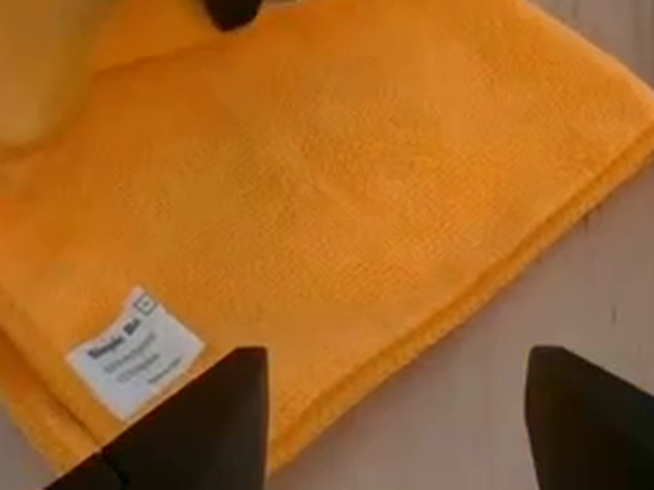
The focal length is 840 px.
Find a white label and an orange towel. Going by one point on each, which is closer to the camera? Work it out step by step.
White label: pixel (142, 355), depth ~ 19.4 cm
Orange towel: pixel (314, 170), depth ~ 23.0 cm
Depths: 19.4 < 23.0
Answer: white label
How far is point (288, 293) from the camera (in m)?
0.21
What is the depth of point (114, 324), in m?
0.20
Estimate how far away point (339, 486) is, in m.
0.19
